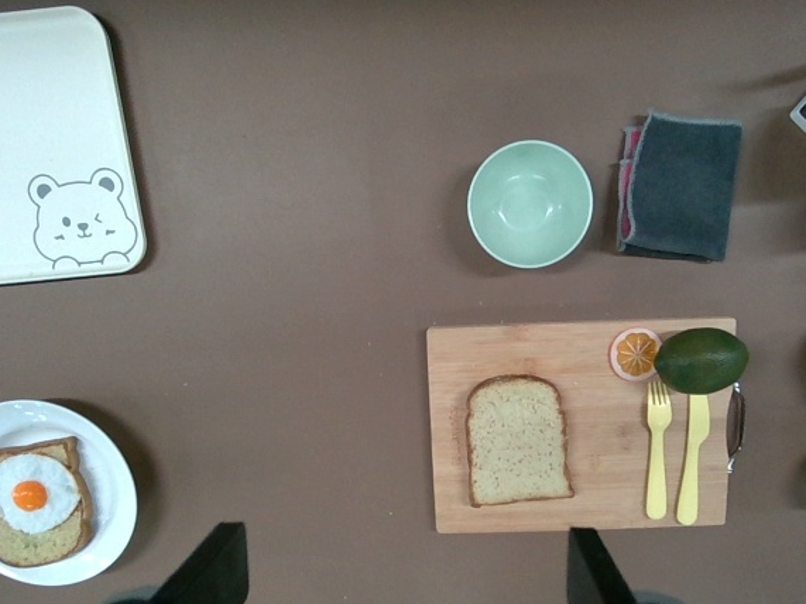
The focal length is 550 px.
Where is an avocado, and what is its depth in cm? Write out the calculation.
Location: (700, 360)
Opposite edges: (701, 328), (701, 393)
Apparent size = 393 - 328 = 65 px
Physical size: about 6.4 cm
Depth = focal length * physical size / apparent size = 550 * 6.4 / 65 = 54.2 cm
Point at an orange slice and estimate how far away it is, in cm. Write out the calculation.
Location: (634, 349)
Opposite edges: (635, 328), (635, 380)
Apparent size = 380 - 328 = 52 px
Physical size: about 5.6 cm
Depth = focal length * physical size / apparent size = 550 * 5.6 / 52 = 59.2 cm
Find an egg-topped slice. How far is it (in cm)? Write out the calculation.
Location: (35, 490)
Opposite edges: (36, 455), (36, 532)
Apparent size = 532 - 455 = 77 px
Physical size: about 8.8 cm
Depth = focal length * physical size / apparent size = 550 * 8.8 / 77 = 62.9 cm
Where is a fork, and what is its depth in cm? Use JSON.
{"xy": [659, 417], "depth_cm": 58.3}
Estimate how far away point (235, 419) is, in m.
0.623
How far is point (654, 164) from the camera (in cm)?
54.3
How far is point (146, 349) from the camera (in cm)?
61.3
